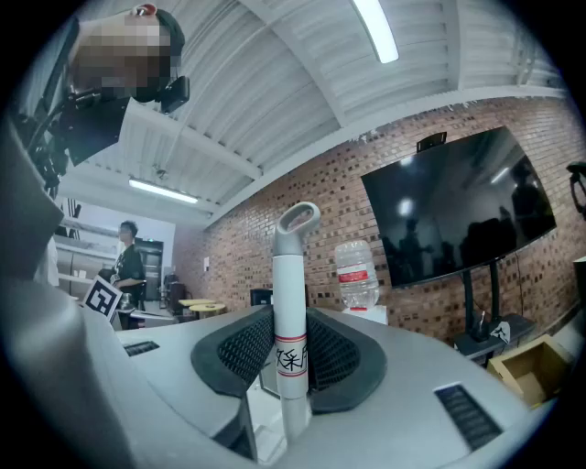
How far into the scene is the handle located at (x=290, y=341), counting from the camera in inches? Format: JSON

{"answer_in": 3.1}

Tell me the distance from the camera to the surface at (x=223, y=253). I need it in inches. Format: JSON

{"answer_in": 99.0}

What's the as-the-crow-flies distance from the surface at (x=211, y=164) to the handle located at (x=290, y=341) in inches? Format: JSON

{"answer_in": 107.7}

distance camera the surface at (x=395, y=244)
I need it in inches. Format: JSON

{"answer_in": 26.7}

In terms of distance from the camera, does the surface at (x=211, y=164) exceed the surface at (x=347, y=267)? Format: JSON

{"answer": true}

